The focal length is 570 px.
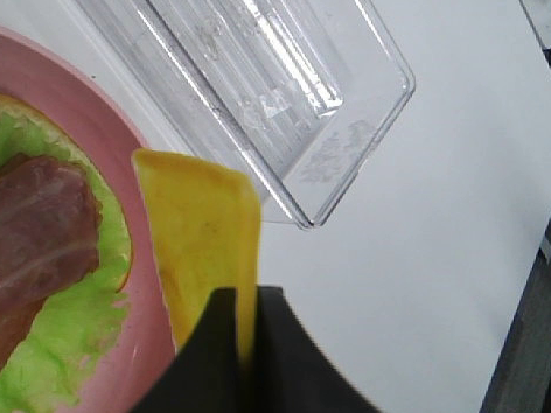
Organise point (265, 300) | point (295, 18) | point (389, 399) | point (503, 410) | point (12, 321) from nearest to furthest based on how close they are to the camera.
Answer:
point (265, 300), point (12, 321), point (295, 18), point (389, 399), point (503, 410)

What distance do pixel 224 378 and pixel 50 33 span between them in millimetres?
220

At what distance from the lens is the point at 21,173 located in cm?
20.7

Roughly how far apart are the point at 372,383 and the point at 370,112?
172mm

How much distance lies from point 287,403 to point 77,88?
7.39 inches

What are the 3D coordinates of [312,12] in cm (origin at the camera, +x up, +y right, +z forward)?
(12.6, 2.4, 37.0)

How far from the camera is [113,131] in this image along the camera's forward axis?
9.47 inches

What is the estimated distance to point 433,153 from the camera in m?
0.45

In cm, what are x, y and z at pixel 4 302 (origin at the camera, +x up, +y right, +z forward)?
(-3.3, -9.4, 19.8)

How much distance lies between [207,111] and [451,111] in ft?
0.91

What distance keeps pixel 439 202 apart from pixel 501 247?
93 millimetres

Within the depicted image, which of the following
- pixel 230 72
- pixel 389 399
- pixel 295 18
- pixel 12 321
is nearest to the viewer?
pixel 12 321

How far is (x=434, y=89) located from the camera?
0.46 metres

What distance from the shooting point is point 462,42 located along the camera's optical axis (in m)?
0.49

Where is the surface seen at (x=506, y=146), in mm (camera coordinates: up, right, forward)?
(54, 205, 528)

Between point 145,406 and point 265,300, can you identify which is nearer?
point 145,406

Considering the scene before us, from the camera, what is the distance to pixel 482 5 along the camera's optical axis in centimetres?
52.3

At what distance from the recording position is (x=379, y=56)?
1.155 feet

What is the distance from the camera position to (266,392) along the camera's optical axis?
8.7 cm

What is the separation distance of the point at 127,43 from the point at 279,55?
0.339 ft

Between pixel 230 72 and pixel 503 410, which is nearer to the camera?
pixel 230 72

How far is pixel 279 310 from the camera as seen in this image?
0.346 ft
